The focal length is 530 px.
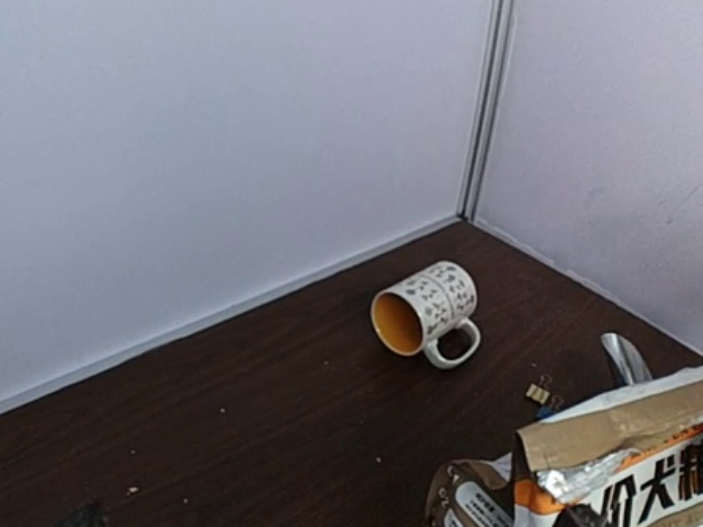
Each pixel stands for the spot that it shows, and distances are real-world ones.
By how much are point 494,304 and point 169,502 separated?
1.752ft

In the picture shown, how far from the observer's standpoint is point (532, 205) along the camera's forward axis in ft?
3.085

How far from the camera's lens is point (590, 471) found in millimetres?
231

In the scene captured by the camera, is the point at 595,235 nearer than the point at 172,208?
No

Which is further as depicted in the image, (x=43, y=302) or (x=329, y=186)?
(x=329, y=186)

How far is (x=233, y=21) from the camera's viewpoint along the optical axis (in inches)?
21.37

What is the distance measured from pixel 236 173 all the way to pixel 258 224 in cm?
8.6

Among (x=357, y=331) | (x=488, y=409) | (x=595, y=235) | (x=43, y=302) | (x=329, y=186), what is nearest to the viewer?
(x=43, y=302)

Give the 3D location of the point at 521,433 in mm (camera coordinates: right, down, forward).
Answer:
(77, 76, 223)

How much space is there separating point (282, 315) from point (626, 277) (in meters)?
0.583

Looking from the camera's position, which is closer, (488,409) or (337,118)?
(488,409)

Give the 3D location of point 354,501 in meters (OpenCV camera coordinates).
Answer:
(0.005, 0.230, 0.479)

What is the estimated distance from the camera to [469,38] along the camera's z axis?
83.4 cm

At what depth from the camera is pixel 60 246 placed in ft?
1.697

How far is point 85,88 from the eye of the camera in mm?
464

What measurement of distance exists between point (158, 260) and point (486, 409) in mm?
433

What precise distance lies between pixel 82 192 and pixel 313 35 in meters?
0.340

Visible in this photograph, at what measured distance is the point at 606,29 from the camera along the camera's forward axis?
726mm

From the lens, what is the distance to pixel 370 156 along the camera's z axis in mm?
795

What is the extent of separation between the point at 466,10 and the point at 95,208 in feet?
2.131

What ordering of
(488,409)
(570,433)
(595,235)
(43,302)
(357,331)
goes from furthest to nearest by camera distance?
(595,235) → (357,331) → (488,409) → (43,302) → (570,433)

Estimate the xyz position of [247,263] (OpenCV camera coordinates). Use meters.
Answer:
(-0.142, 0.000, 0.718)

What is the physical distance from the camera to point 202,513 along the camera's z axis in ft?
1.467
